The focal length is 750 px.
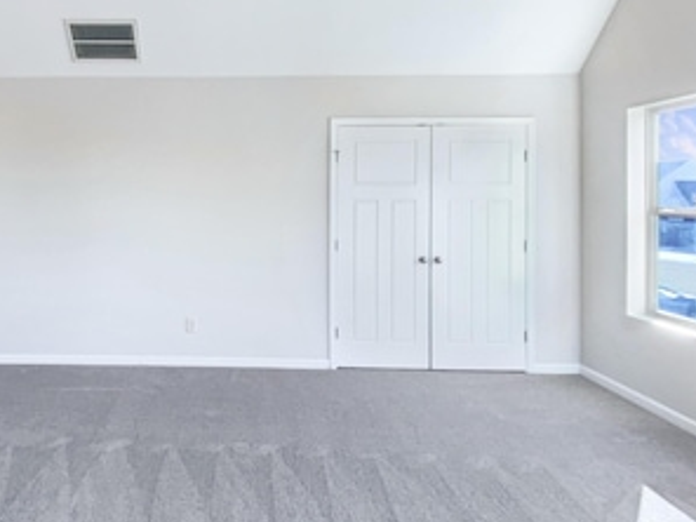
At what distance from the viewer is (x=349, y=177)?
6.48 metres

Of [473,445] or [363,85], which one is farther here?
[363,85]

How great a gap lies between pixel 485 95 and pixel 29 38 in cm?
369

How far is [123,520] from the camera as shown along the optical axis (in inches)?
113

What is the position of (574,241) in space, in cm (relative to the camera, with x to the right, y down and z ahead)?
(179, -13, 669)

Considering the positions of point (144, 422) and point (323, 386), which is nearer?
point (144, 422)

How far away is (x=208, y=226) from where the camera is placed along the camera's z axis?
6.35m

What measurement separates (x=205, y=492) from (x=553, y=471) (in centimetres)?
175

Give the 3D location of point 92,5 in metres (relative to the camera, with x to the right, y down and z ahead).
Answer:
(-1.90, -1.88, 5.56)

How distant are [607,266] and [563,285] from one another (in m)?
0.57

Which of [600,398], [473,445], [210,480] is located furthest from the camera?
[600,398]

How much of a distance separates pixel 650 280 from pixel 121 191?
13.4 feet

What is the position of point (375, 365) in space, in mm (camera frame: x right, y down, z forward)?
(201, 893, 6457)

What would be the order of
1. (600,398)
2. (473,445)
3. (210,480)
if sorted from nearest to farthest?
(210,480)
(473,445)
(600,398)

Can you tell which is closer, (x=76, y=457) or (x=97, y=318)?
(x=76, y=457)

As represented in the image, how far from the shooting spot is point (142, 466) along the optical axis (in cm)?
358

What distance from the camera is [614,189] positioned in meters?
6.05

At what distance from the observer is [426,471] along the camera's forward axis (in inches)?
149

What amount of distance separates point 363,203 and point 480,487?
333cm

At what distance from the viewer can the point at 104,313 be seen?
6.21m

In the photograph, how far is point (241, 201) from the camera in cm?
640

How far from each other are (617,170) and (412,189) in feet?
4.88

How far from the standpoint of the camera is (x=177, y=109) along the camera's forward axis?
6350 mm
